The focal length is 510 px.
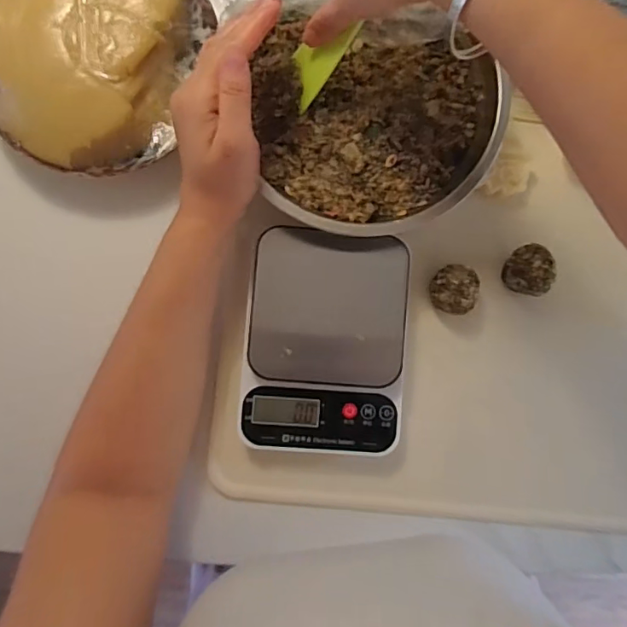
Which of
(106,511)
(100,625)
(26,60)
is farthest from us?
(26,60)

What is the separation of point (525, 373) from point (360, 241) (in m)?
0.180

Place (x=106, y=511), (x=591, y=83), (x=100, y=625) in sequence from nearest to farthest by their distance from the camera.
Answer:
(x=591, y=83) → (x=100, y=625) → (x=106, y=511)

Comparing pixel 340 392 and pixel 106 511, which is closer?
pixel 106 511

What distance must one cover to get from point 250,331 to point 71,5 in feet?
0.892

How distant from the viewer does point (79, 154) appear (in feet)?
1.288

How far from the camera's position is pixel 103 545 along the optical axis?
322mm

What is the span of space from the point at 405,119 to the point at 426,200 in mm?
65

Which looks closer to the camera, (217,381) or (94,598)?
(94,598)

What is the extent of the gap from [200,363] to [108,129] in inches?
7.47

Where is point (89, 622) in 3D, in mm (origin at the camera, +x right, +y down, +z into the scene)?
(-131, 181, 298)

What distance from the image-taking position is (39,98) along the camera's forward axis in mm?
379

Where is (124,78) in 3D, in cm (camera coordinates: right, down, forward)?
(-14.0, -17.5, 37.9)

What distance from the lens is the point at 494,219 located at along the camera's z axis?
436 millimetres

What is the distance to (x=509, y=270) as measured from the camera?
0.417m

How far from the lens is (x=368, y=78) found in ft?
1.292

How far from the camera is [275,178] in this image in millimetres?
386

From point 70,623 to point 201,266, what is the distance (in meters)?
0.233

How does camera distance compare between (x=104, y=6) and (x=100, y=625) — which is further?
(x=104, y=6)

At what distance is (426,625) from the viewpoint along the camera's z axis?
26.5 cm

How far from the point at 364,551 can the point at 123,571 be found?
0.513 feet

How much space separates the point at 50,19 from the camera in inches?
14.63

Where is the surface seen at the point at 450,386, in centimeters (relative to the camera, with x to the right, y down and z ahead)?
(11.7, 6.2, 42.9)
